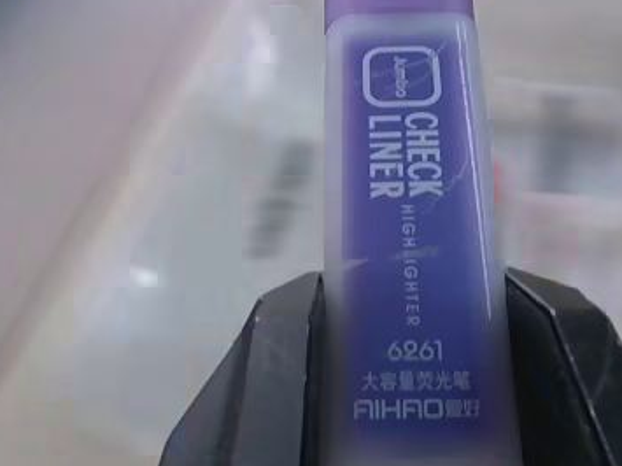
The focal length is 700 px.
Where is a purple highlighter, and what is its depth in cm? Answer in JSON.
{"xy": [421, 409], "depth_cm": 8.1}
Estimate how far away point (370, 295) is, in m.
0.086
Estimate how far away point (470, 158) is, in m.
0.095
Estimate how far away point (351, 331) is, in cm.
8.5
